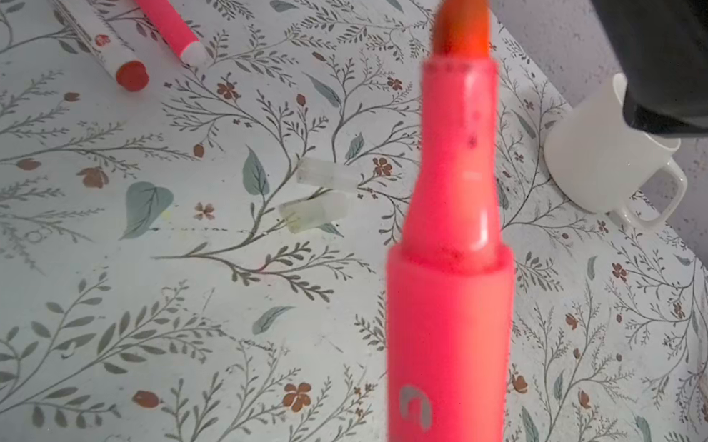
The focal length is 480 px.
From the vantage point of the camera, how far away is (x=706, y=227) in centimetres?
50.0

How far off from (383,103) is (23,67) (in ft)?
0.692

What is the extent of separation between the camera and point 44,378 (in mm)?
207

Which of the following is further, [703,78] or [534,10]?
[534,10]

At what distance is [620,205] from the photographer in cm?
41.7

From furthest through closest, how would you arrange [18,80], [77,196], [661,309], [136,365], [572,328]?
[661,309] > [572,328] > [18,80] > [77,196] > [136,365]

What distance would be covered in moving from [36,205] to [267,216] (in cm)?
10.0

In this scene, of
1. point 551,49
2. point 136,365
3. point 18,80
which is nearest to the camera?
point 136,365

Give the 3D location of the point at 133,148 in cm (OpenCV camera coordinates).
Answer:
(-10.9, -3.4, 27.7)

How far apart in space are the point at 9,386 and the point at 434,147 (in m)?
0.212

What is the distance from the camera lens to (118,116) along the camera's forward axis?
0.284 m

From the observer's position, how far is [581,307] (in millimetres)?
350

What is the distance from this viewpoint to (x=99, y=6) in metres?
0.321

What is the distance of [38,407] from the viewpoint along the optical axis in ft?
0.661

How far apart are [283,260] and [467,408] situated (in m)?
0.225

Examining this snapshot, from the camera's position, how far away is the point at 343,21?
1.360 feet

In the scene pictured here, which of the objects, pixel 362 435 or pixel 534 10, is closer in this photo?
pixel 362 435

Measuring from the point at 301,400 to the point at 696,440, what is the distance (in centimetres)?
31.6

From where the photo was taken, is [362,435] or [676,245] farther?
[676,245]

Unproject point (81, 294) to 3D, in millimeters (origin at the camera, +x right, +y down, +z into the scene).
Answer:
(-112, 31, 229)

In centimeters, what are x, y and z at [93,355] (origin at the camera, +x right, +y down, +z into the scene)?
(-10.3, 5.3, 21.7)

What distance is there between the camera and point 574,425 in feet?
0.947

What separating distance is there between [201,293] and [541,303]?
0.229 m
